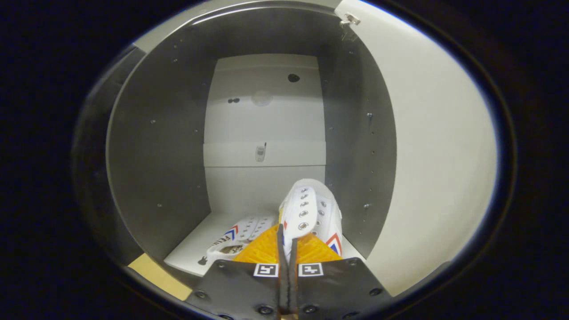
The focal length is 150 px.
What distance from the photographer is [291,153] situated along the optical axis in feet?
1.228

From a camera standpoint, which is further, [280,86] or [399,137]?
[280,86]

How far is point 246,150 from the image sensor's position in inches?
14.28

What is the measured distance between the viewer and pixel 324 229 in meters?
0.133

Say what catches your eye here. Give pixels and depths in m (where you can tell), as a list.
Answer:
- cabinet floor (195,244): 0.196 m
- shoe (311,215)
- back panel (262,125): 0.361 m
- door (435,146)

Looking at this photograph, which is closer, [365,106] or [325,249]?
[325,249]

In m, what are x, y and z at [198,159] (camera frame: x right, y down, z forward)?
(-0.229, -0.018, 0.320)

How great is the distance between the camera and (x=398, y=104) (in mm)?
113

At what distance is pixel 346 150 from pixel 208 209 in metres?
0.390

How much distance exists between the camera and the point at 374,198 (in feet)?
0.567

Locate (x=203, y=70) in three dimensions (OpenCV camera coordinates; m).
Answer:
(-0.233, -0.301, 0.262)

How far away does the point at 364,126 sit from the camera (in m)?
0.192

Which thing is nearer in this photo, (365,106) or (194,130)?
(365,106)

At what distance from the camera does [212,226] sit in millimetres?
281

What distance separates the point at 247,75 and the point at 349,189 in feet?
1.434

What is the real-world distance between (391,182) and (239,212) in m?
0.375

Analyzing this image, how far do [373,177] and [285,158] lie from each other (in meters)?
0.237

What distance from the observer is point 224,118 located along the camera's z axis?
13.73 inches
